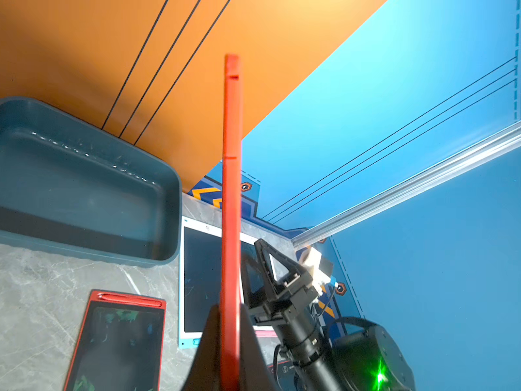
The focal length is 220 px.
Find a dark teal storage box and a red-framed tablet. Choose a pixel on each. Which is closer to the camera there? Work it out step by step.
Dark teal storage box: at (41, 183), depth: about 40.3 cm
Red-framed tablet: at (117, 356), depth: about 35.8 cm
Compare the depths: 35.8 < 40.3
Closer: red-framed tablet
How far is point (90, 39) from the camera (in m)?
0.364
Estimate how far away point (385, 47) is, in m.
0.424
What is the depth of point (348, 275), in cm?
82.3
